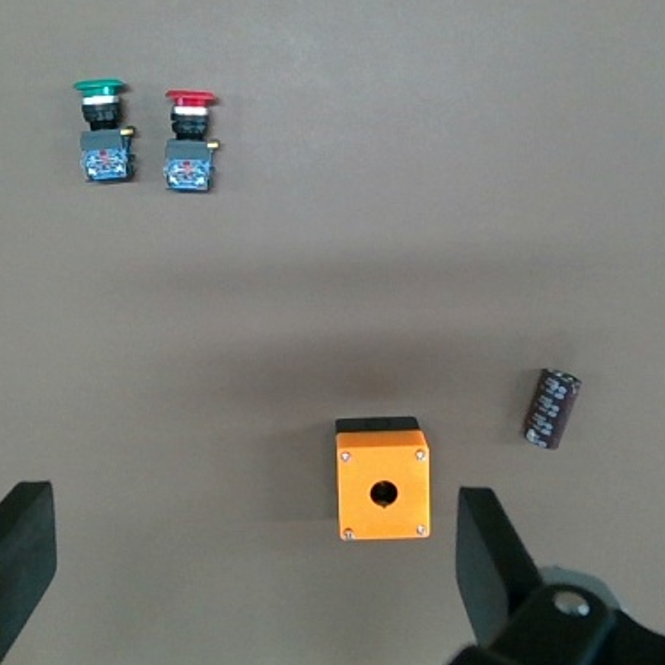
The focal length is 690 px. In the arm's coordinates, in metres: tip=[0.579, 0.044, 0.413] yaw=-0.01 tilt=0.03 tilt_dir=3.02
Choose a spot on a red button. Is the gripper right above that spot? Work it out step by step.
Red button: at (192, 144)
Going straight down, the gripper lands at: (302, 269)
Gap right in the image ≈ -0.084 m
Gap up in the image ≈ 0.104 m
Image right, in the arm's axes = (cos(yaw), sin(yaw)) = (cos(-0.01), sin(-0.01)) = (1.000, -0.010)
Image up, in the arm's axes = (-sin(yaw), cos(yaw)) = (0.010, 1.000)
Move = gap right × image right + gap up × image up = -0.084 × (1.000, -0.010) + 0.104 × (0.010, 1.000) = (-0.083, 0.105) m
Target = tip + move = (0.579, 0.044) + (-0.083, 0.105) = (0.496, 0.149) m
Distance to move = √((-0.083)² + 0.105²) = 0.134 m
Lined up (within 0.02 m)? 0.134 ≥ 0.02, so no
